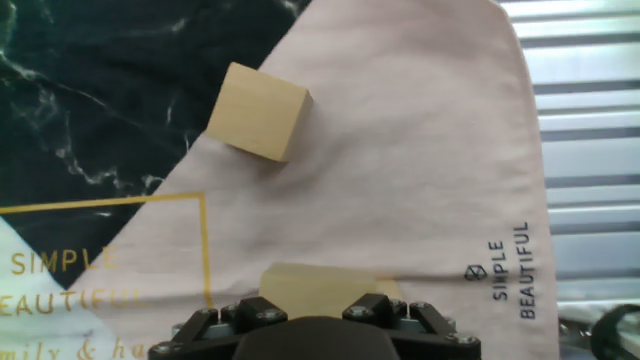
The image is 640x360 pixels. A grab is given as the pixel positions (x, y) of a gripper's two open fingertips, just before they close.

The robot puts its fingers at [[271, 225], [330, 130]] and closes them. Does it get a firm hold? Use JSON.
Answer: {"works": false, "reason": "slips"}

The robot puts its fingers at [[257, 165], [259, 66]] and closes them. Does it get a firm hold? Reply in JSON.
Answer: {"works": true}

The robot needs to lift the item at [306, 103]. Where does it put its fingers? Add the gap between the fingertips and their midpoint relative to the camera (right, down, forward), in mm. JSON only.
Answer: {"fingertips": [[213, 101], [314, 135]], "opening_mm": 82, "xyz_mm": [-45, -44, 344]}

